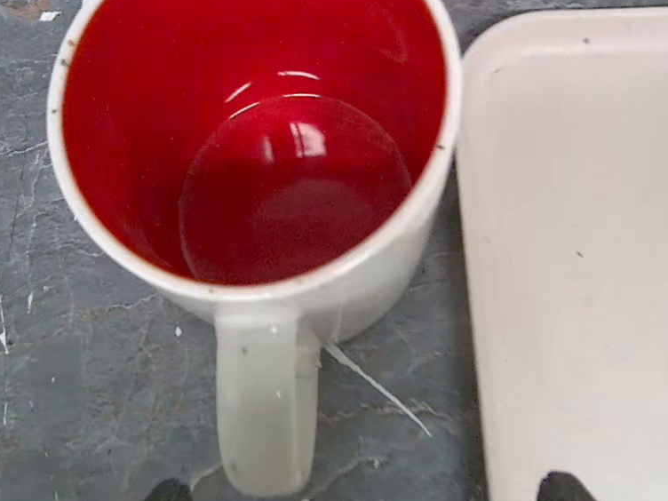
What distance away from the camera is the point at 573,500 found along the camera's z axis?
0.285 ft

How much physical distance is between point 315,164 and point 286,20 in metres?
0.05

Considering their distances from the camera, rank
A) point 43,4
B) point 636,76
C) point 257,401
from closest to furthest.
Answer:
point 257,401, point 636,76, point 43,4

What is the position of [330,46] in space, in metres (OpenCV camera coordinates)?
(-0.001, -0.055, 0.165)

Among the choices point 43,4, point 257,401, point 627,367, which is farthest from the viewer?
point 43,4

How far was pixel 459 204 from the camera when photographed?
0.19 metres

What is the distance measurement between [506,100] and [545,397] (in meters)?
0.09

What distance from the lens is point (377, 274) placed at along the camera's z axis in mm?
124

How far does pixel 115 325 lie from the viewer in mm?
191

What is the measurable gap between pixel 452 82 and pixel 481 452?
0.10 meters

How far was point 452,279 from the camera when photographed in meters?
0.19

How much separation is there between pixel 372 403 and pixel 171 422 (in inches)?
2.31

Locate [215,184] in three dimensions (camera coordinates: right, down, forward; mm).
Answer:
(-37, -20, 188)

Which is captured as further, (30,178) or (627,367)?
(30,178)

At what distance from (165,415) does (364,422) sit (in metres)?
0.06

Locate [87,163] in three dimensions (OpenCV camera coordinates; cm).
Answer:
(-5.1, -1.8, 12.7)

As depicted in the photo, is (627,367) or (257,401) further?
(627,367)

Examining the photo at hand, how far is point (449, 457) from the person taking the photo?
0.17m

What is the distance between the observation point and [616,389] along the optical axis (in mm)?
174

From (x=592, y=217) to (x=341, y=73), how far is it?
0.09 meters

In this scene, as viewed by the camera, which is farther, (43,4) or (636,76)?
(43,4)

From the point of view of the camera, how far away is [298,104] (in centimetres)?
18.6

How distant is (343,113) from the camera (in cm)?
18.5
